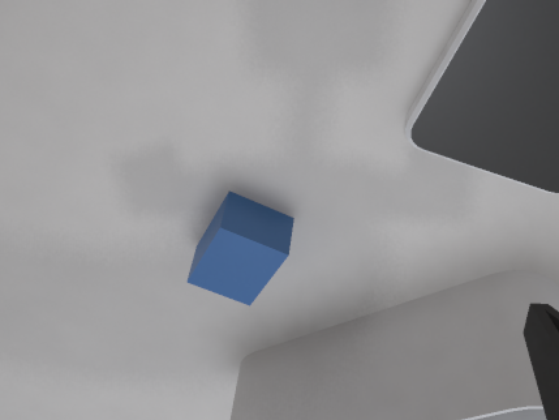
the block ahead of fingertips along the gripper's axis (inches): 6
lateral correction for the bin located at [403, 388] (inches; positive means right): +2
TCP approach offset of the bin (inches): 5
